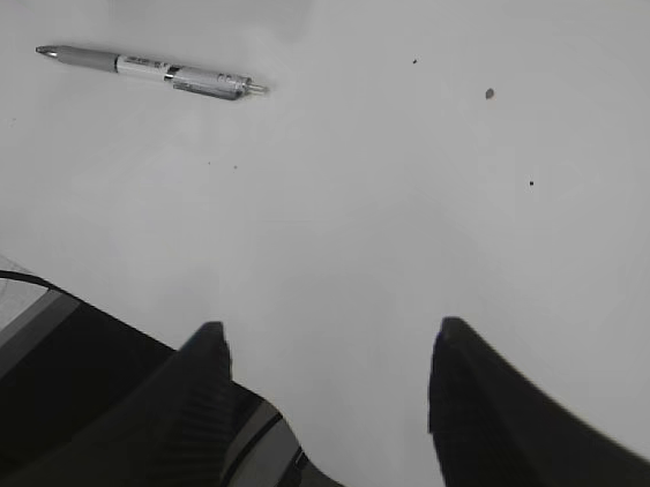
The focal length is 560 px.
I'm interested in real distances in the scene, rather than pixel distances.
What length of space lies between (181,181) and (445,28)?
0.192 meters

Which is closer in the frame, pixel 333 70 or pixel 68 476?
pixel 68 476

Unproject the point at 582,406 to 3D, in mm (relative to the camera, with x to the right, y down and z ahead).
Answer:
(156, 99, 350)

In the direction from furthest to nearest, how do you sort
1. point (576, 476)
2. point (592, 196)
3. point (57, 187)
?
1. point (57, 187)
2. point (592, 196)
3. point (576, 476)

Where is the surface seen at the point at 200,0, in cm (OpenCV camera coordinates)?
(-8.0, -15.6, 35.9)

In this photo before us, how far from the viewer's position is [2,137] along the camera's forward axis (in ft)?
1.228

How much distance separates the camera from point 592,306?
34.7 cm

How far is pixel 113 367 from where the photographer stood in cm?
57.4

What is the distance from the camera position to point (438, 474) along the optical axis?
1.180 feet

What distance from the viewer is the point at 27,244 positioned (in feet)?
1.233

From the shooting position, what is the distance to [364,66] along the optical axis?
1.154ft

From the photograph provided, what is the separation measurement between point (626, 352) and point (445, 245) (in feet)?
0.411

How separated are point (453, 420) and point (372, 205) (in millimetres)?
258

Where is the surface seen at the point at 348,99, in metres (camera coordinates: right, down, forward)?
(0.015, -0.091, 0.354)

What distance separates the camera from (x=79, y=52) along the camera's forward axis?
0.360m

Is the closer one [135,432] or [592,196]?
[135,432]

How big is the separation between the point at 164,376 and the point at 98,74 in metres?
0.326

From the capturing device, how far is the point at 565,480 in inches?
2.61

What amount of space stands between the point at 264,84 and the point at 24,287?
1000 mm

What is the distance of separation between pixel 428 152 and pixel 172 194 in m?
0.166

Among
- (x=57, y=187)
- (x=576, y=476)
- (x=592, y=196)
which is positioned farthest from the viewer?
(x=57, y=187)

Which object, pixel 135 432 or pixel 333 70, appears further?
pixel 333 70

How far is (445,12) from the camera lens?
34.6cm
